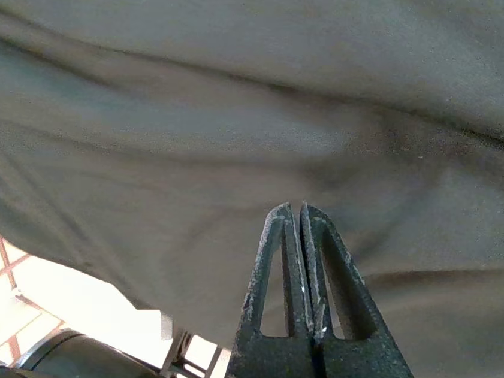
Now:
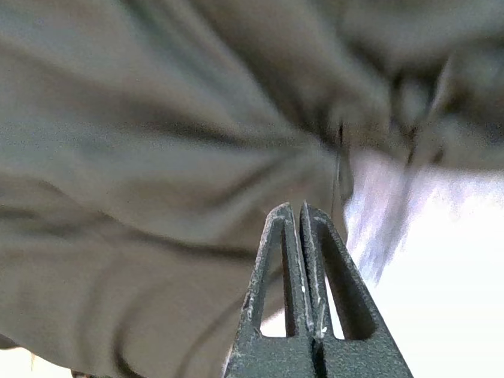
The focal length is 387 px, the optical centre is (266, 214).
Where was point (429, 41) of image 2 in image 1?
out of view
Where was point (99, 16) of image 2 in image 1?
out of view
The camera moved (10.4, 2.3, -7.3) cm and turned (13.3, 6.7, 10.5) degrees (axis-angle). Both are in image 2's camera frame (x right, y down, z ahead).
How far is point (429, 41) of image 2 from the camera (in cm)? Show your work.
In image 1: out of view, so can't triangulate
Estimated depth ≈ 14.7 cm
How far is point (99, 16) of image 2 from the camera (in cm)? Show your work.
In image 1: out of view, so can't triangulate
Estimated depth ≈ 15.7 cm
